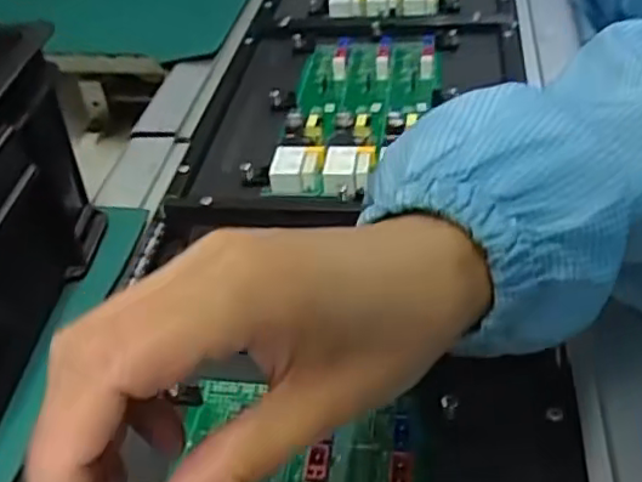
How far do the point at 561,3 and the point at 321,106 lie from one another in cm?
70.1

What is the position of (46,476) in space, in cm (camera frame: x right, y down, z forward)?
(-5.9, 5.1, 14.9)

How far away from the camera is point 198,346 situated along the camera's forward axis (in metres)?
0.156

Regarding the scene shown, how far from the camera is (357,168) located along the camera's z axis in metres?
0.451

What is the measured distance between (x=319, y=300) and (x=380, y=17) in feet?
1.728

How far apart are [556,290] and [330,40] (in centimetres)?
45.6

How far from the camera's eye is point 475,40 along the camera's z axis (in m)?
0.610

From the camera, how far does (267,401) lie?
183mm

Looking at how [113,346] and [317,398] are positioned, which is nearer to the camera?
[113,346]

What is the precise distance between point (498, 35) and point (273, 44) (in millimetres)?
194

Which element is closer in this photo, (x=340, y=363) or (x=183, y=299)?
(x=183, y=299)

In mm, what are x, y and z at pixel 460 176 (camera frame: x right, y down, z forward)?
(45, -21, 228)

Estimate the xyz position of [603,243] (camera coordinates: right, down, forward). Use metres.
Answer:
(0.087, 0.001, 0.220)

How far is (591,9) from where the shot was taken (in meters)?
1.139

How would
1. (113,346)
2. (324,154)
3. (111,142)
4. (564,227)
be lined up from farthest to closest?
(111,142)
(324,154)
(564,227)
(113,346)

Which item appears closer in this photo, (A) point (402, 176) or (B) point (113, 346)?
(B) point (113, 346)

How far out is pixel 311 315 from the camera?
0.558 ft

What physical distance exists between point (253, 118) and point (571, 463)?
0.433m

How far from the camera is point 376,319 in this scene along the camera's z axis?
183mm

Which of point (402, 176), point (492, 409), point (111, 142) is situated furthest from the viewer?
point (111, 142)

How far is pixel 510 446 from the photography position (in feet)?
1.001

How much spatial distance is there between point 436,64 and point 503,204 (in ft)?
1.280

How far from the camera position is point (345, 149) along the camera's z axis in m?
0.460
